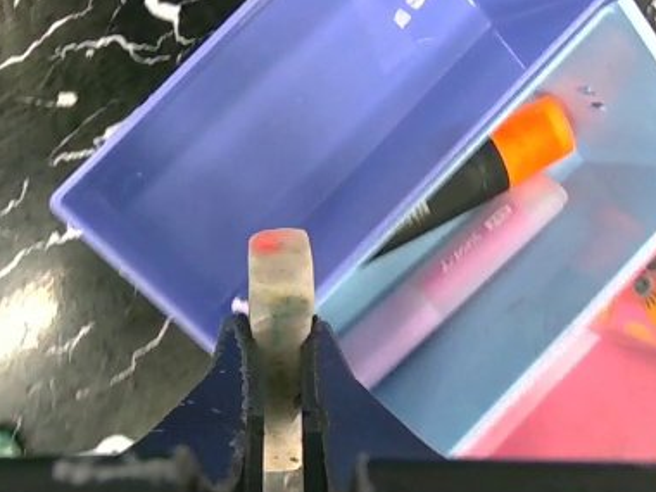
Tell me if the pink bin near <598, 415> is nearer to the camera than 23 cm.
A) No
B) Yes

A

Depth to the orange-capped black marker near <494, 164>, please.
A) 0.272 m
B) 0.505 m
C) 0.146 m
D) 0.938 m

A

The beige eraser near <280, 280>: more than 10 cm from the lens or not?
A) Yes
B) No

A

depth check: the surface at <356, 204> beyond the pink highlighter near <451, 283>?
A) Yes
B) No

B

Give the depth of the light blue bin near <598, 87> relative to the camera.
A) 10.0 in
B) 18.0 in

A

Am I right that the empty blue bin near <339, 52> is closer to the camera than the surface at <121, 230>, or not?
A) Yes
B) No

B

